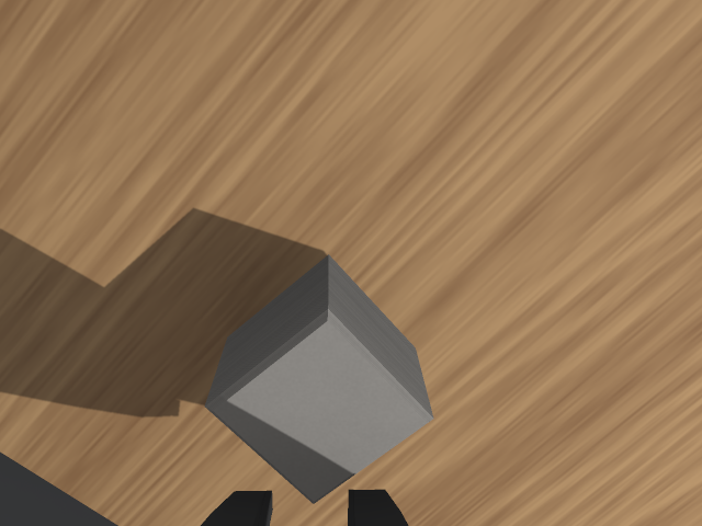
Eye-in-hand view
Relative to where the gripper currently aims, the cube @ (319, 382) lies 0.3 centimetres to the right and 3.5 centimetres up.
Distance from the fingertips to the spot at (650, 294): 10.2 centimetres.
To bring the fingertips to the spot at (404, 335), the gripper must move 2.4 centimetres to the right, 3.4 centimetres up and 2.1 centimetres forward.
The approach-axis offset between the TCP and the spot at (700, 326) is 2.4 centimetres.
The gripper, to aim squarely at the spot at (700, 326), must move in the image up.
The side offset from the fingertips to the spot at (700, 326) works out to 10.3 centimetres to the right.
